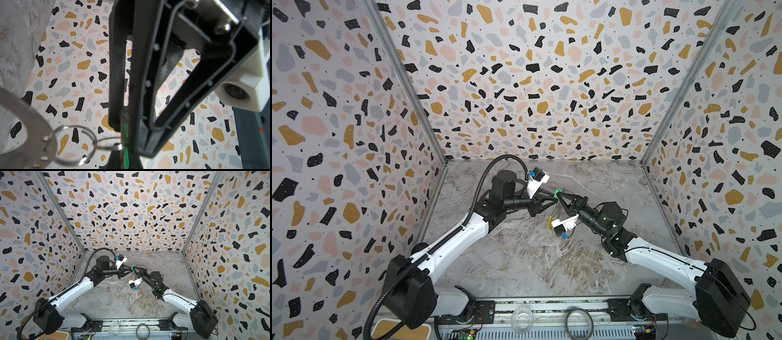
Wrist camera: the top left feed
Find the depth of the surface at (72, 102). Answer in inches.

The surface at (72, 102) appears at a camera distance of 21.7 inches.

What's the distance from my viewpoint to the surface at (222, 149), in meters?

From the viewpoint of this photo, the surface at (222, 149) is 0.701 meters away.

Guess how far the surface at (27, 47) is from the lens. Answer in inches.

Seen from the camera, the surface at (27, 47) lies at a depth of 17.5 inches.

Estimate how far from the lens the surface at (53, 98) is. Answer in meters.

Seen from the camera, the surface at (53, 98) lies at a depth of 0.535 meters.

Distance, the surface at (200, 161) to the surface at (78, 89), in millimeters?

The distance of the surface at (200, 161) from the surface at (78, 89) is about 588 millimeters.

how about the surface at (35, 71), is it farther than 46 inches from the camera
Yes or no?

No

